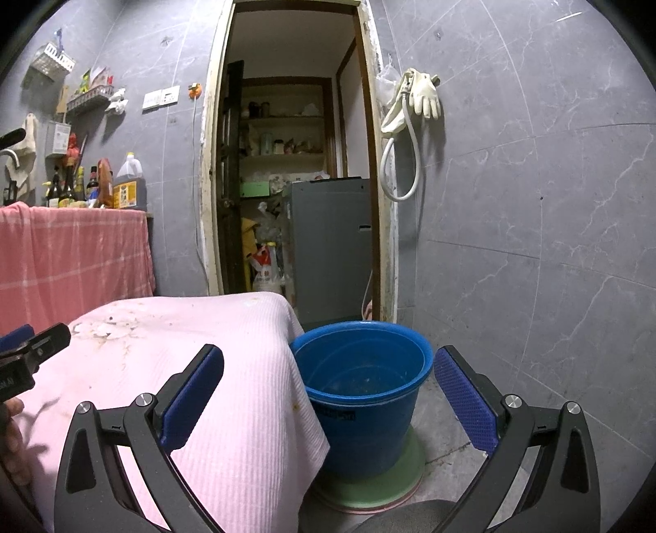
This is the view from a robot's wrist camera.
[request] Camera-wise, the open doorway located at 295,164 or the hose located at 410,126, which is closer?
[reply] The hose
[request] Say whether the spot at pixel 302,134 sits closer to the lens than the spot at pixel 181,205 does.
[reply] No
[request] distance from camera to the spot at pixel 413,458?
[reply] 1.4 feet
